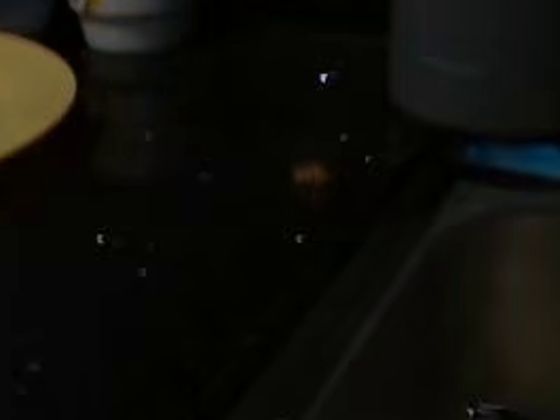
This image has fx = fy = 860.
1. What depth does the camera see the spot at pixel (62,226) at?
Somewhere near 0.326 metres.
2. What depth does the camera see the spot at pixel (106,79) at?
Somewhere near 0.482 metres.
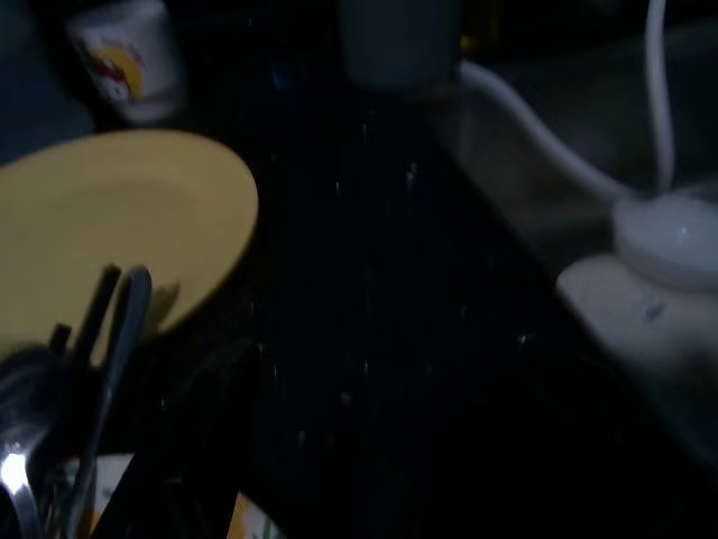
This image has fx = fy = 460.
3. What depth does the camera see the spot at pixel (10,179) at?
Somewhere near 0.317 metres.
4. What depth does the camera see the spot at pixel (371,215) at?
Somewhere near 0.291 metres.
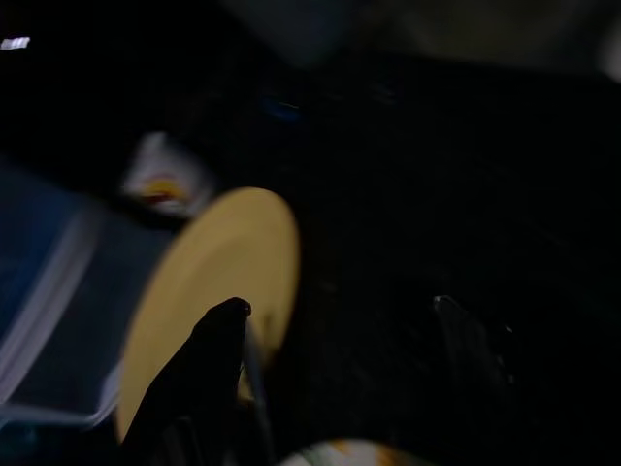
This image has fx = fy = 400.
5. What depth does the camera see the spot at pixel (377,237) at?
Somewhere near 0.236 metres.
6. What depth does the camera see the spot at pixel (264,312) at?
Somewhere near 0.270 metres.
